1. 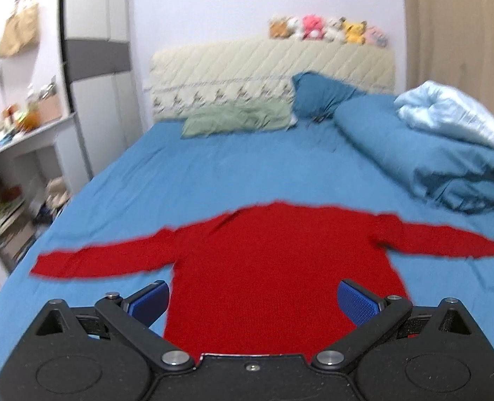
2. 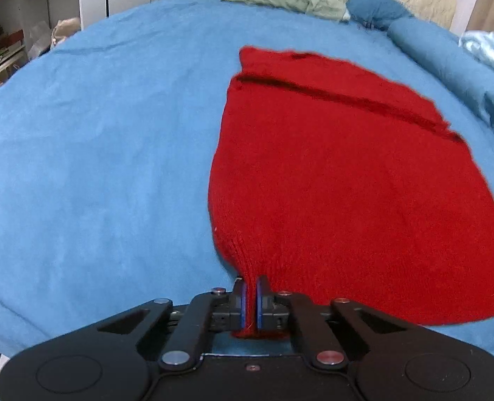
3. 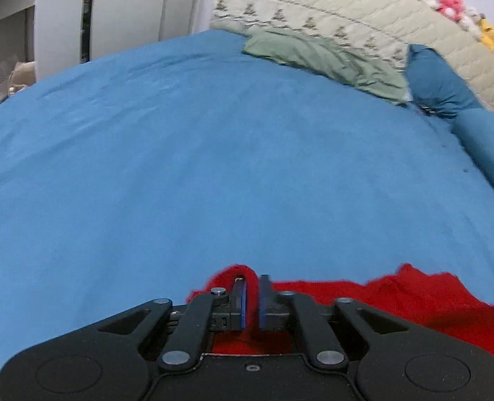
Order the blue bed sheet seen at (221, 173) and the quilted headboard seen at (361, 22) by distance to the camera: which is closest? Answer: the blue bed sheet
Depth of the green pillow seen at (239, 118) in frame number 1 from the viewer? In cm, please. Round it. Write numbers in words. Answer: one hundred fifty-three centimetres
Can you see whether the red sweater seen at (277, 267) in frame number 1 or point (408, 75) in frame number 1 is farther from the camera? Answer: point (408, 75) in frame number 1
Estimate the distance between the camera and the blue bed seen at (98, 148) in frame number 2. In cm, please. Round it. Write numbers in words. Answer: twenty-five centimetres
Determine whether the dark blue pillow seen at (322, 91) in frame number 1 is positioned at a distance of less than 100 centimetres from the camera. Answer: no
